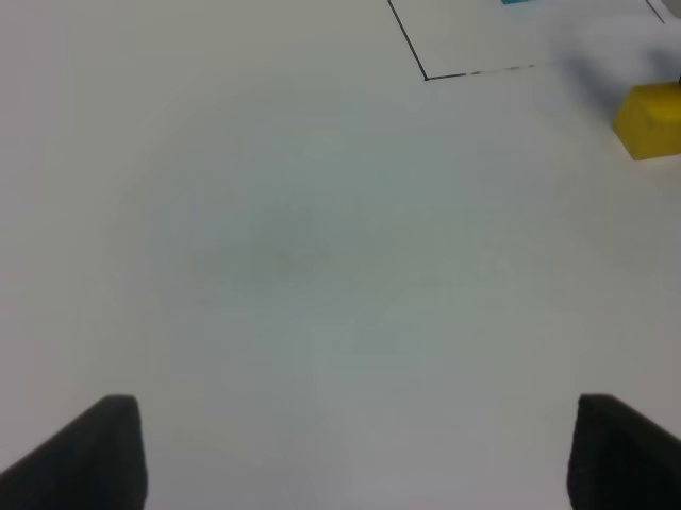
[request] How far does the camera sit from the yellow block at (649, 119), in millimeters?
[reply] Approx. 439 millimeters
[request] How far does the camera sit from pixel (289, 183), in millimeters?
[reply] Approx. 438 millimeters
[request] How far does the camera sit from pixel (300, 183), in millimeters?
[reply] Approx. 437 millimeters
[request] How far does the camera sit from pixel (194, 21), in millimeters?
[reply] Approx. 544 millimeters
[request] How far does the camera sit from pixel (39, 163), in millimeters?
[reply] Approx. 453 millimeters
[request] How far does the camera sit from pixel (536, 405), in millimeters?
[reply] Approx. 344 millimeters
